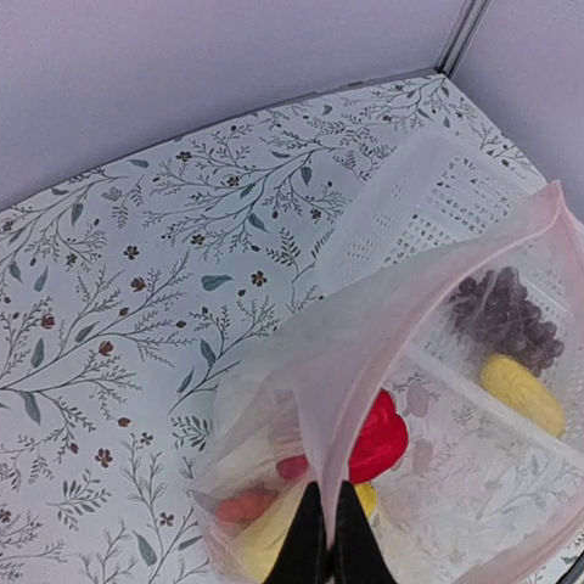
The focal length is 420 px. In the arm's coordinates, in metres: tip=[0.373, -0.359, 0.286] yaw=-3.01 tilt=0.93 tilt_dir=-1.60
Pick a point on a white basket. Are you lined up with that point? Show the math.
White basket: at (438, 191)
Where the gripper would land if it went straight down: (262, 484)
Error right in the picture ~ 0.184 m
Error up in the picture ~ 0.323 m
Picture right, in the arm's axes = (cos(yaw), sin(yaw)) = (cos(-3.01), sin(-3.01)) = (-0.991, -0.131)
Picture up, in the arm's axes = (-sin(yaw), cos(yaw)) = (0.131, -0.991)
Move = error right * picture right + error up * picture up = 0.184 * (-0.991, -0.131) + 0.323 * (0.131, -0.991) = (-0.140, -0.344) m
Target = tip + move = (0.373, -0.359) + (-0.140, -0.344) = (0.233, -0.703) m
Distance to move = sqrt((-0.140)**2 + (-0.344)**2) = 0.371 m
Lined up (within 0.02 m)? 0.371 >= 0.02, so no
